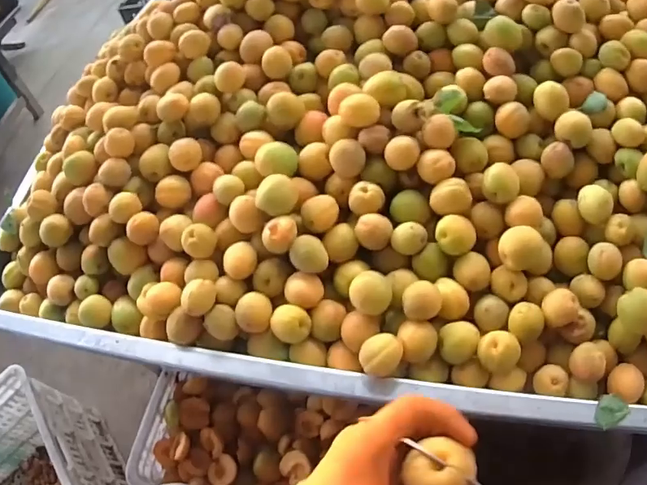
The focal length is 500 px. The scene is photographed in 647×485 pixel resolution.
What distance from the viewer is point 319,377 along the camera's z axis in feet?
1.603

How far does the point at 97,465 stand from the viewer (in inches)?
31.38

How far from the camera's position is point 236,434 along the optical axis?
2.267 ft

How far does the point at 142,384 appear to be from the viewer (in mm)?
999

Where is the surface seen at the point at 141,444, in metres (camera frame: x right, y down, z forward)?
(-0.273, 0.291, 0.658)

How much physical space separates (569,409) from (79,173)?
65.4 centimetres

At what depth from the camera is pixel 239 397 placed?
28.95 inches

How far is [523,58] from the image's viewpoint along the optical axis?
61.9 centimetres

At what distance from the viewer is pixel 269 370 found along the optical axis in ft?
1.642

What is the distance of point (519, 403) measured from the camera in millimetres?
441

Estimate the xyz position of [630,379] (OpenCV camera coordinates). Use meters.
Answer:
(0.315, 0.131, 0.426)

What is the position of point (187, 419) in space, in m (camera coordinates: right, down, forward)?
(-0.207, 0.260, 0.693)

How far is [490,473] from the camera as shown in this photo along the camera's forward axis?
31.89 inches
